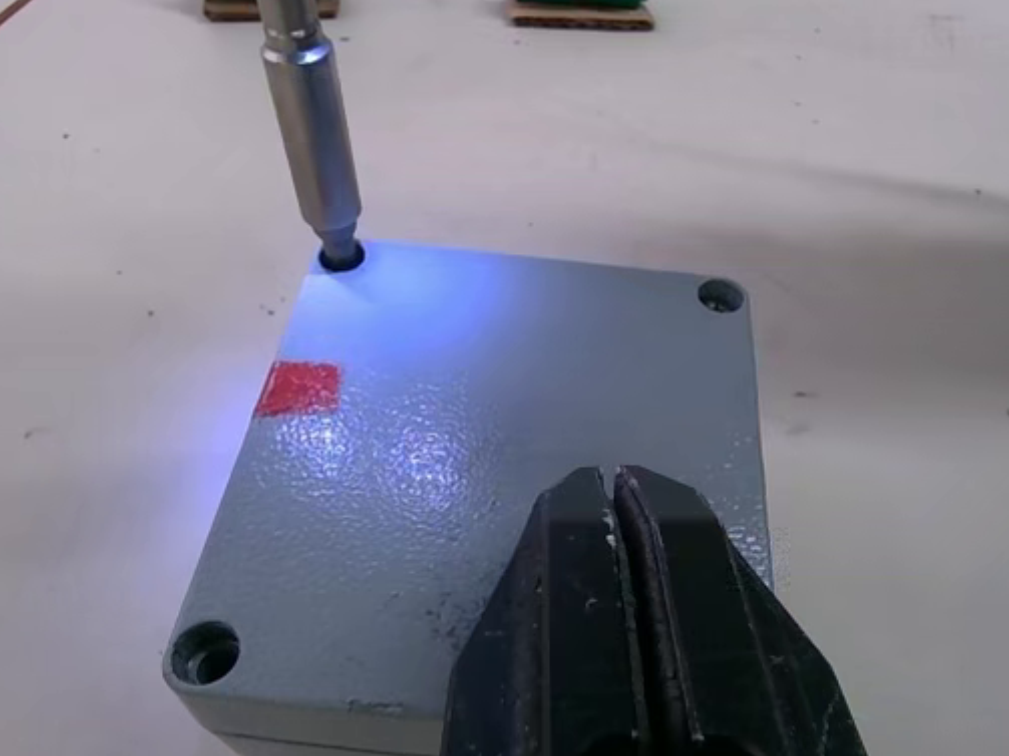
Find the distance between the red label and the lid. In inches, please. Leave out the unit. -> 1.2
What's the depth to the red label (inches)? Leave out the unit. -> 4.5
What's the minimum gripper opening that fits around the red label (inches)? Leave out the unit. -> 0.4
